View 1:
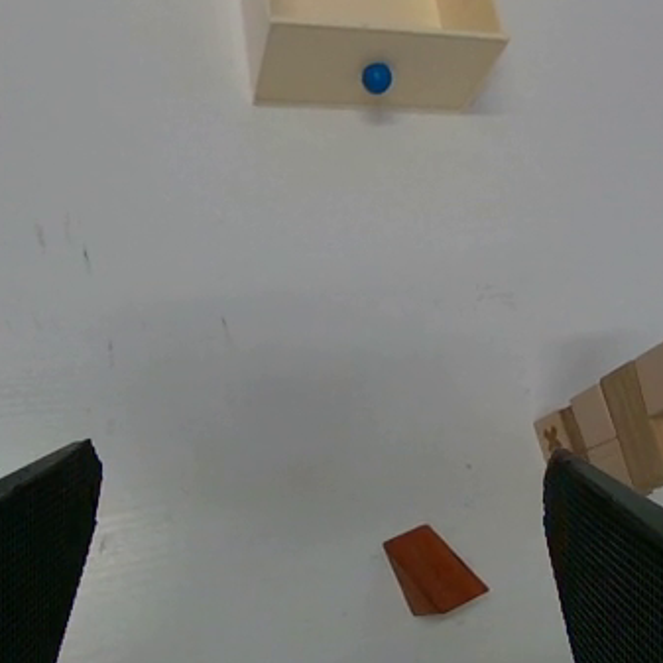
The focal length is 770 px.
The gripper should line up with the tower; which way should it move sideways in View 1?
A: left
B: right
B: right
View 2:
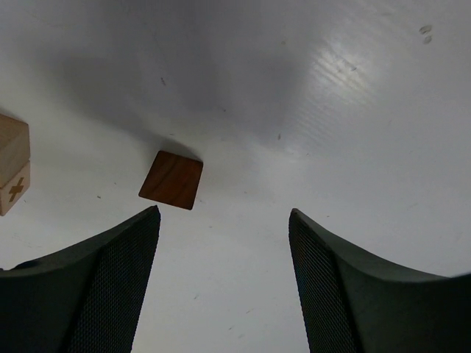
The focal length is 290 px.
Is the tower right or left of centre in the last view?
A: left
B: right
A: left
